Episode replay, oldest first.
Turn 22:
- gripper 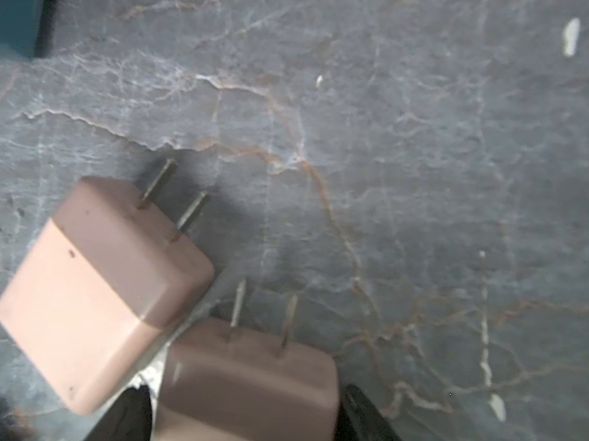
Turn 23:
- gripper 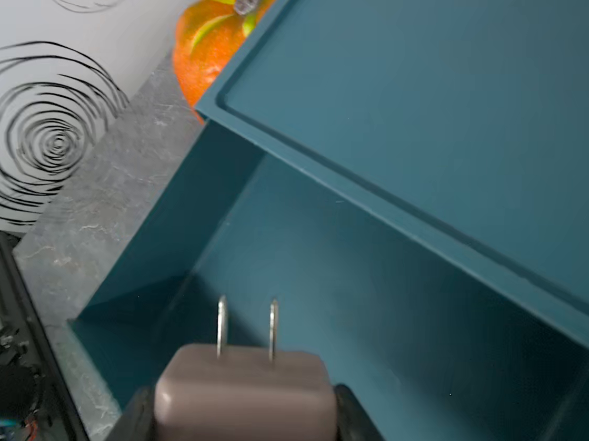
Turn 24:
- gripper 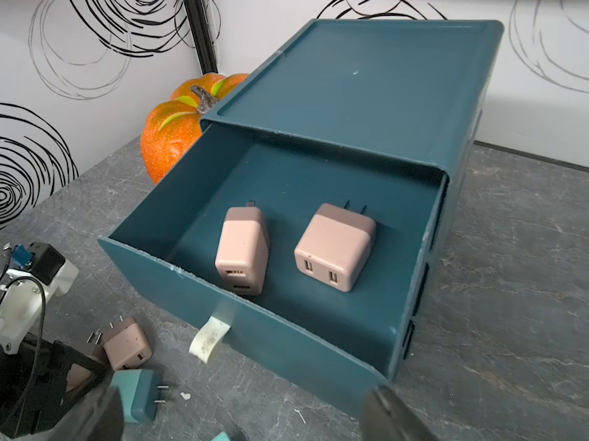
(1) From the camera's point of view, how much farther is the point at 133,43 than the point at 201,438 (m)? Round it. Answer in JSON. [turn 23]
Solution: {"answer_m": 0.52}
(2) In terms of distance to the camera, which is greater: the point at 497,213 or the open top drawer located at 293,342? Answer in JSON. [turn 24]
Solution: {"answer": "point at 497,213"}
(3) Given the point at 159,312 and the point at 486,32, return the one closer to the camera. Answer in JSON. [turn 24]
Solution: {"answer": "point at 486,32"}
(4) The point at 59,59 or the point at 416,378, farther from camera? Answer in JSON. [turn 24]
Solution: {"answer": "point at 59,59"}
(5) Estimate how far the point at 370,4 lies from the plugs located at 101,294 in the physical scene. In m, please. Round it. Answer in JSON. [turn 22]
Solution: {"answer_m": 0.10}
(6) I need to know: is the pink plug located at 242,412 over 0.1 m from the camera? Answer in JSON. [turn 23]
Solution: {"answer": false}
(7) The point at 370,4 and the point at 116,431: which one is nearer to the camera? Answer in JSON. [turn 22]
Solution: {"answer": "point at 116,431"}
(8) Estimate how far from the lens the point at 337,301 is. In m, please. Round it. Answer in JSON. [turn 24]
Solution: {"answer_m": 0.24}
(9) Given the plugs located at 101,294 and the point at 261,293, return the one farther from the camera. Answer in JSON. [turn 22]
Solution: {"answer": "point at 261,293"}
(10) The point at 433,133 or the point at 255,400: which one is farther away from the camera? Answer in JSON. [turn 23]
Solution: {"answer": "point at 433,133"}
